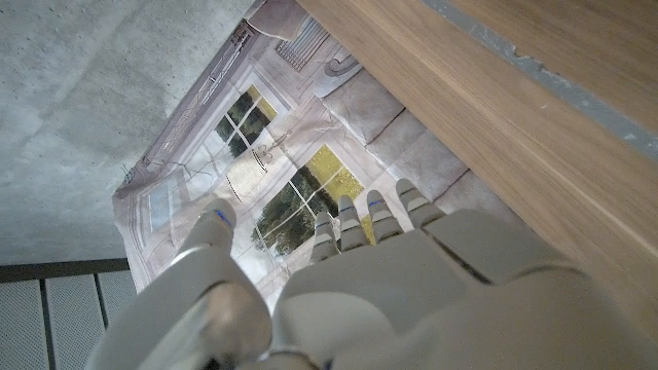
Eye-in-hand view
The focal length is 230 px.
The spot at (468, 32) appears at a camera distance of 24.3 cm.
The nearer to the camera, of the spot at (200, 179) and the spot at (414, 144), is the spot at (414, 144).
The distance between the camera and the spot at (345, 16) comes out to 46.8 cm.
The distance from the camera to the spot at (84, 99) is 77.5 cm.
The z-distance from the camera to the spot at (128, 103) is 85.7 cm.
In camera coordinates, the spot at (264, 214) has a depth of 57.9 cm.
